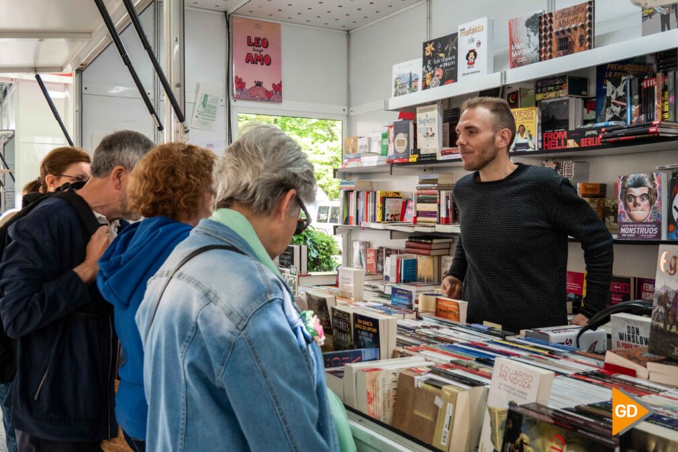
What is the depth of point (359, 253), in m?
6.559
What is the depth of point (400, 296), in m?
2.729
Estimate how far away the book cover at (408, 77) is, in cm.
530.9
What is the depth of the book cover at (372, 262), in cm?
631.6
